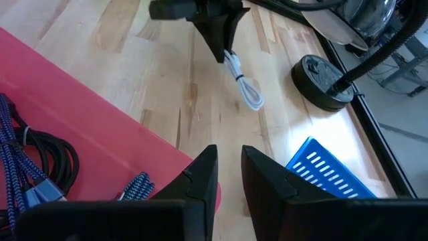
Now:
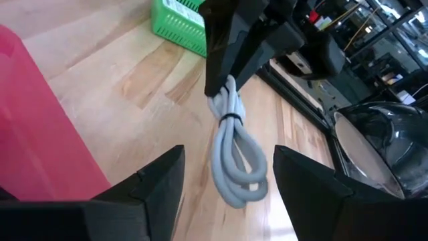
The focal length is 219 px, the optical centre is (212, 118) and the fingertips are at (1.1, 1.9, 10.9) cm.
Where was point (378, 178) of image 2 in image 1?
[346, 40]
